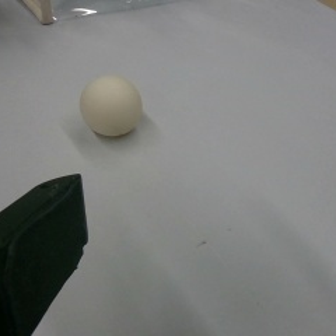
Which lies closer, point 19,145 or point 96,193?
point 96,193

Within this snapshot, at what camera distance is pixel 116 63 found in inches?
10.70

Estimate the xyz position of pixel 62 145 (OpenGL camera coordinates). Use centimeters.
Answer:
(-6.8, 1.5, -20.7)

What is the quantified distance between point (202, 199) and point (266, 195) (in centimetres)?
4.2

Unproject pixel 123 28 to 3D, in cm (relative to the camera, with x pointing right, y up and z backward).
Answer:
(-4.3, 14.0, -31.2)

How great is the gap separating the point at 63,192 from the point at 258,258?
0.392 ft

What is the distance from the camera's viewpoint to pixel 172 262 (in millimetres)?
159

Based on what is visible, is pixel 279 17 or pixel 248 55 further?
pixel 279 17

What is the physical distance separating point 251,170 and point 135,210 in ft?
0.27

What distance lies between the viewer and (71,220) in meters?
0.08

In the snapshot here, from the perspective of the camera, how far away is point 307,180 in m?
0.20

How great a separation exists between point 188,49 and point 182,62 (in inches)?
0.96

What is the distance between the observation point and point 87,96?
0.638ft

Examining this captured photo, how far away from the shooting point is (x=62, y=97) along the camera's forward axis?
0.781 feet

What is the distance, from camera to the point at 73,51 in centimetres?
27.9

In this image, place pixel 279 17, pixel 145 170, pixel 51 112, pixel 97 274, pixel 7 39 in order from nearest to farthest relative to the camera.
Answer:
pixel 97 274, pixel 145 170, pixel 51 112, pixel 7 39, pixel 279 17

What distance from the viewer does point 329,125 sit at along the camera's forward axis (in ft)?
0.78
